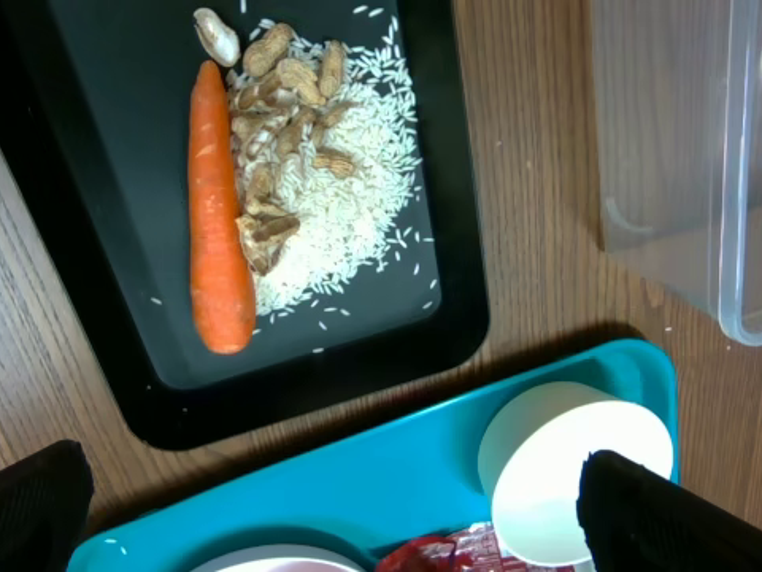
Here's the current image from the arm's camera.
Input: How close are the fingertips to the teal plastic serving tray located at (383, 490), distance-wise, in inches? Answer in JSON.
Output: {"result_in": 10.6}
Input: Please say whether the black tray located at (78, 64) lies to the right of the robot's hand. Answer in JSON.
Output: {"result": false}
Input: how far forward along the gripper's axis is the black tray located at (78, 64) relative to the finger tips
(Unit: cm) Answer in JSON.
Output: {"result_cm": 17.4}
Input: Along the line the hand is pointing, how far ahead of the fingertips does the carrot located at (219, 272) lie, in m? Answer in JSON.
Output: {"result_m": 0.149}
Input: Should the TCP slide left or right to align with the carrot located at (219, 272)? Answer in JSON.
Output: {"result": "left"}
